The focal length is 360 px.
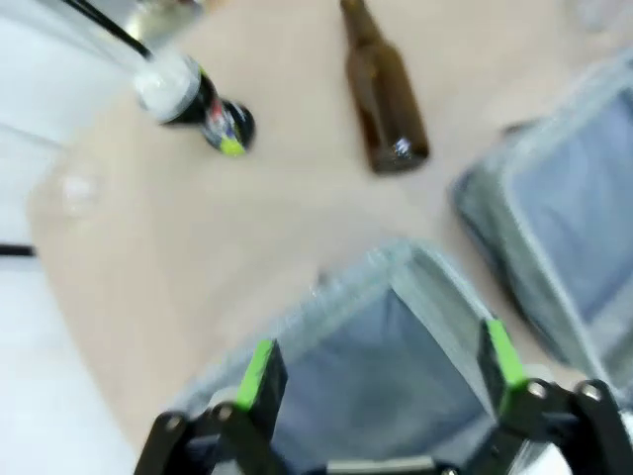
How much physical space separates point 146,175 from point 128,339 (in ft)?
0.635

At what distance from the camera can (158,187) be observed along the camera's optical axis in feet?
1.218

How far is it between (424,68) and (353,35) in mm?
79

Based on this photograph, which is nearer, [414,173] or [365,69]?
[365,69]

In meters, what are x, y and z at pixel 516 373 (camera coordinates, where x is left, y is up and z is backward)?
(-0.062, -0.041, -0.094)

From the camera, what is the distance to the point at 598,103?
0.263 meters

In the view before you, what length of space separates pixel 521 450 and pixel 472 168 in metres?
0.280

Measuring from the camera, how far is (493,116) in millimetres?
303

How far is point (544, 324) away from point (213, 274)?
308mm

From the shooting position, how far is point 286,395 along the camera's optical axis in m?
0.328

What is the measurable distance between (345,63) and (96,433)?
0.829 meters

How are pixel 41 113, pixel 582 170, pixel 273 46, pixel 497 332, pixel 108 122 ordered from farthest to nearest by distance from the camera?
1. pixel 41 113
2. pixel 108 122
3. pixel 273 46
4. pixel 582 170
5. pixel 497 332

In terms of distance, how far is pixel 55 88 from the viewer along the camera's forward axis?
2.973 ft

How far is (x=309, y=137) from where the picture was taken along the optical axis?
13.33 inches

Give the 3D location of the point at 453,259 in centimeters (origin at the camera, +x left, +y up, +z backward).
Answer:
(-12.3, -1.5, -30.7)

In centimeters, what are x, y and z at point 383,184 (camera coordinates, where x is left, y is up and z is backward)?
(-6.1, 5.4, -32.2)

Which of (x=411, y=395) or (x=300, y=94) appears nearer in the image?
(x=411, y=395)

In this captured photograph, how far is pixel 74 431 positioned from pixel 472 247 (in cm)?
79.6

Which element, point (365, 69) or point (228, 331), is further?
point (228, 331)

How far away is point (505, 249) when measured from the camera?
24.0 centimetres

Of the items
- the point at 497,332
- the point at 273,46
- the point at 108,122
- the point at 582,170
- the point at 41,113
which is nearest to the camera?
the point at 497,332

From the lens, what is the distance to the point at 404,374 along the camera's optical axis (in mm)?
310

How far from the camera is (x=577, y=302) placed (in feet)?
0.895
